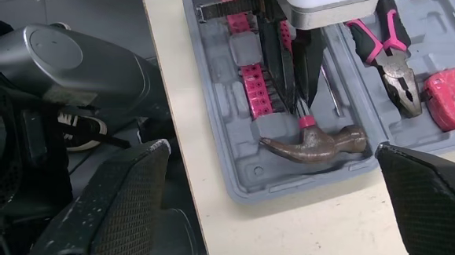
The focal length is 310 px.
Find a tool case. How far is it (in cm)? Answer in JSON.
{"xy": [451, 33], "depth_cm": 27.7}
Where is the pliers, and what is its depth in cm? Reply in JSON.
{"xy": [387, 55], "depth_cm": 26.4}
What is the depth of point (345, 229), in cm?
23.1
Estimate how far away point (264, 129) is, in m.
0.231
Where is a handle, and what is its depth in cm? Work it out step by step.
Position in the image: (369, 45)
Edges: (356, 45), (371, 31)
Size in the image = sqrt((371 - 356)**2 + (45 - 31)**2) = 21 px
Real size ~ 1.7 cm
Distance from the camera = focal length * real size / size in the image = 310 * 1.7 / 21 = 25.1 cm
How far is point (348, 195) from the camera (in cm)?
23.9
